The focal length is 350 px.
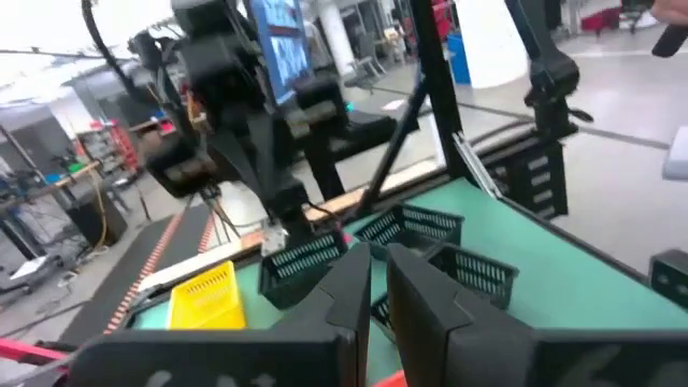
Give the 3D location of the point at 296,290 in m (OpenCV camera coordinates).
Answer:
(-0.092, 0.170, 0.630)

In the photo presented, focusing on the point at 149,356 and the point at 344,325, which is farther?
the point at 344,325

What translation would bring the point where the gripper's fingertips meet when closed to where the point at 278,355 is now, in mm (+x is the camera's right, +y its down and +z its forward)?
(-17, -3, -75)

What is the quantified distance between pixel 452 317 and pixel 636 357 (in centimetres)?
2.9

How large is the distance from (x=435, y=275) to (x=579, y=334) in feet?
0.148

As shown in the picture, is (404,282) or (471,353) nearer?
(471,353)

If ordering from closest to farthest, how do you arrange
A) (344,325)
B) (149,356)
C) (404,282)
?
(149,356), (344,325), (404,282)

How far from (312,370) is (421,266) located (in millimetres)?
56

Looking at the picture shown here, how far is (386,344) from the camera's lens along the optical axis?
1.570 feet

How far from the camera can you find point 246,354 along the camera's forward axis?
34mm

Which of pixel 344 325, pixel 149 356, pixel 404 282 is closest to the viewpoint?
pixel 149 356

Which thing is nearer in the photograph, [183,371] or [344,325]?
[183,371]

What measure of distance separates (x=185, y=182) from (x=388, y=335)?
1.096 ft

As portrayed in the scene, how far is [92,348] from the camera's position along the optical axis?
0.034 m

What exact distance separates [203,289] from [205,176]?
0.447 meters

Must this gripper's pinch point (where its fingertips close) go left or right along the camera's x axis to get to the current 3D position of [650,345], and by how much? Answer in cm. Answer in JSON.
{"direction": "right", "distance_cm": 2.1}

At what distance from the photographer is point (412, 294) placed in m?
0.074

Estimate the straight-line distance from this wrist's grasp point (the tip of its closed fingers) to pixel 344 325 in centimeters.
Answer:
5.2

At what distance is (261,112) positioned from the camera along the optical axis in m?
0.323

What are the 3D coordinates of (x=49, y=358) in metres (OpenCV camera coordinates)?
(-0.425, 0.231, 0.493)

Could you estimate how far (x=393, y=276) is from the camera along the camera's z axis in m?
0.088

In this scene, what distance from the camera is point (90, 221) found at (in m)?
3.709

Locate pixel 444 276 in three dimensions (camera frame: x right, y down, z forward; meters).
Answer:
(0.022, 0.018, 0.079)

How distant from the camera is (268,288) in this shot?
62.6 centimetres

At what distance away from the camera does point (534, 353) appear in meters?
0.036
